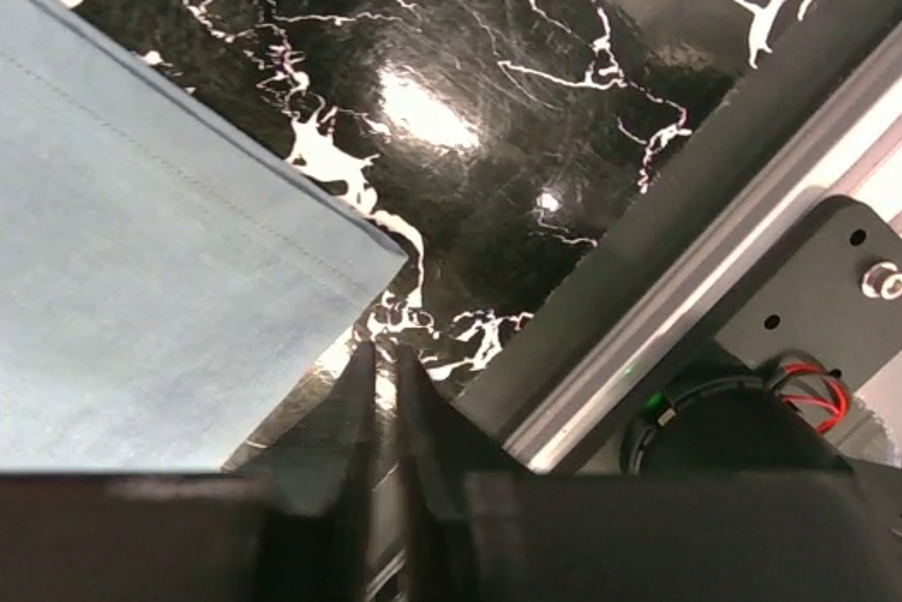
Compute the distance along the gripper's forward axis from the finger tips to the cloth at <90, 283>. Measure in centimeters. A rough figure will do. 6 cm more.
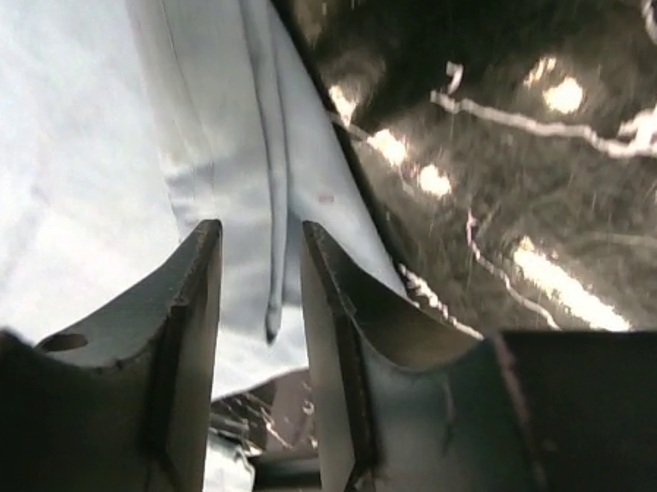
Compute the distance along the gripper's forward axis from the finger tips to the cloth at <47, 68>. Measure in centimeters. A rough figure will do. 6 cm more.
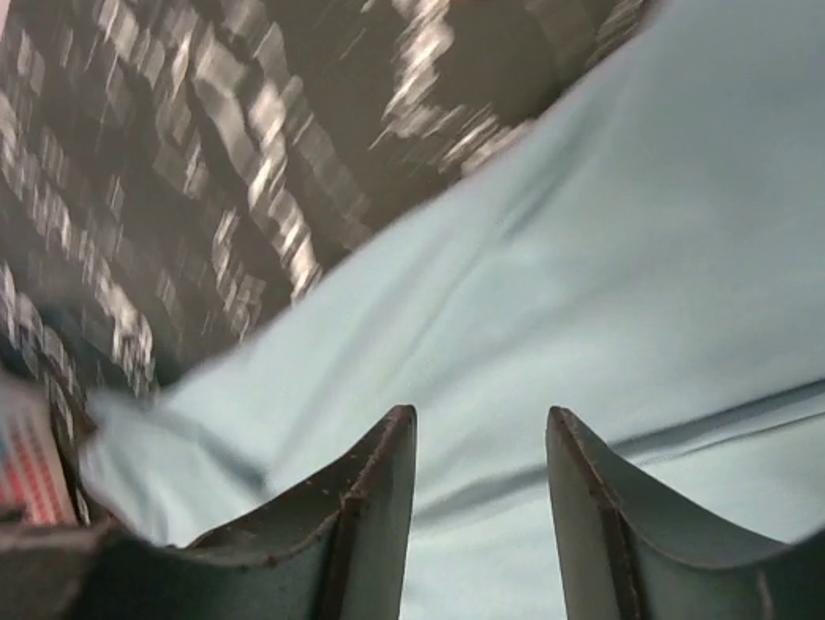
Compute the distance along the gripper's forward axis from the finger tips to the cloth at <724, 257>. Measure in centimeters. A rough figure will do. 7 cm more.
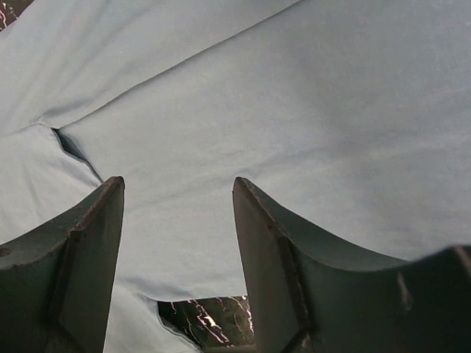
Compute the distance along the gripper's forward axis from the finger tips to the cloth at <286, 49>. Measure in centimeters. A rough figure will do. 14 cm more.
